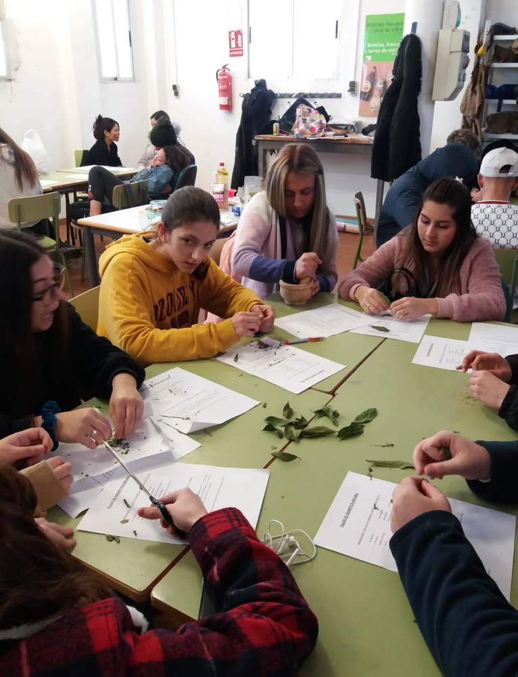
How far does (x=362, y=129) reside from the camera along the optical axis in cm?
630

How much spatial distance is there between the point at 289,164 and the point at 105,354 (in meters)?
1.20

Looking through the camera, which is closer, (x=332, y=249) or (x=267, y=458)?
(x=267, y=458)

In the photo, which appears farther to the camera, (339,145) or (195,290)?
(339,145)

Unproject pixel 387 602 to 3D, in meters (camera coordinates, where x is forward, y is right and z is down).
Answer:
(0.81, 0.19, 0.40)

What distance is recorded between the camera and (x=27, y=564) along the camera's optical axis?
593 mm

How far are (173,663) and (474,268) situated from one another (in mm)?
1867

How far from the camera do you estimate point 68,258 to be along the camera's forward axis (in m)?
5.12

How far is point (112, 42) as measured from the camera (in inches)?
282

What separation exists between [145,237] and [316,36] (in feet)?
18.5

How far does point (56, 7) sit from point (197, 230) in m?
6.08

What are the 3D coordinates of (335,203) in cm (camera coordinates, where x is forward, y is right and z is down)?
(695, 99, -174)

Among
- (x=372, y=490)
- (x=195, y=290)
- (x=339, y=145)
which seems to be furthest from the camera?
(x=339, y=145)

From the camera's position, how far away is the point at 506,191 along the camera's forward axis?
2.93 m

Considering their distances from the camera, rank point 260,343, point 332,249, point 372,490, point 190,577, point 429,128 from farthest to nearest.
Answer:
point 429,128 > point 332,249 > point 260,343 > point 372,490 > point 190,577

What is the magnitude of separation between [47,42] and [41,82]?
46 centimetres

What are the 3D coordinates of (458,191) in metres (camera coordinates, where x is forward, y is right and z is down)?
(2.04, 0.76, -0.56)

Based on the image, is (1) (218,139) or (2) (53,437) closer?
(2) (53,437)

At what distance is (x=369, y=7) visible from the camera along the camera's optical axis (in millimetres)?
5961

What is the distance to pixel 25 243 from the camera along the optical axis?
4.29 ft

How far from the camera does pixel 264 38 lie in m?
6.76

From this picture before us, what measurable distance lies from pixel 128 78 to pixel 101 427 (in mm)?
7527

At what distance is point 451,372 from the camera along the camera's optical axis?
1.55m
